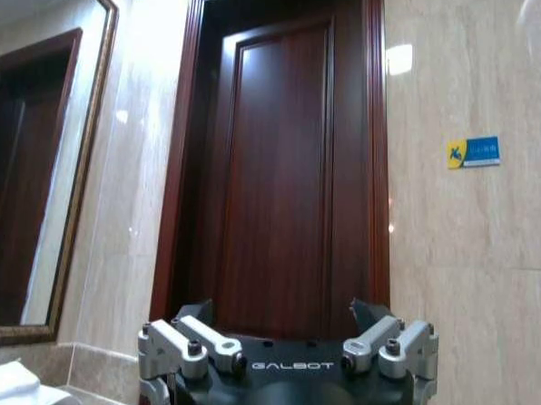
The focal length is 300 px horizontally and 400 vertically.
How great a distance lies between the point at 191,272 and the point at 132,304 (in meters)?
0.24

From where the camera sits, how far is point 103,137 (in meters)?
1.33

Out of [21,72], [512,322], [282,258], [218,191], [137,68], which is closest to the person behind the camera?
[512,322]

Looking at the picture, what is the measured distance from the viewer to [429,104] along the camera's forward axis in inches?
34.61

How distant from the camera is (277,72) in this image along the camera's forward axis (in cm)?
120.5

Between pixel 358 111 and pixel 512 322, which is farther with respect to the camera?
pixel 358 111

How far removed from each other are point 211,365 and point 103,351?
1188mm

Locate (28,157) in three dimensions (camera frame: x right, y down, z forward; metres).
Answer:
(-1.378, -0.194, 1.662)

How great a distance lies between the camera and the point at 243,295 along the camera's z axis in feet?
3.46

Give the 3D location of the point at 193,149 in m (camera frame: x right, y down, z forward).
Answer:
(-0.311, -0.163, 1.200)

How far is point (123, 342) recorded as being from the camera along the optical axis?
1077 mm

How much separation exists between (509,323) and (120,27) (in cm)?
167.0

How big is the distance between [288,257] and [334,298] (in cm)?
18.7

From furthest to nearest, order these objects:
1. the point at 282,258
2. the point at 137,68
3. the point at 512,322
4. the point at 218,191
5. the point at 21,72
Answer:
the point at 21,72 → the point at 137,68 → the point at 218,191 → the point at 282,258 → the point at 512,322

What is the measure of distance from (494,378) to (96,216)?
1439mm

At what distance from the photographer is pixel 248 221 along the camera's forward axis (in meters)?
1.11

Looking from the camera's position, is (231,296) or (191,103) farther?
(191,103)

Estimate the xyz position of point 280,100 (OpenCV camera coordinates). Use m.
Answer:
(0.041, -0.303, 1.169)

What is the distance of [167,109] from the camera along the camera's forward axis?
1251 mm

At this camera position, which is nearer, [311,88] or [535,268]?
[535,268]

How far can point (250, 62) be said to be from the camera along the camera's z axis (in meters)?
1.27

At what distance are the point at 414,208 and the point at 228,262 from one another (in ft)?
2.11

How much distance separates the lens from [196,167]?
47.49 inches
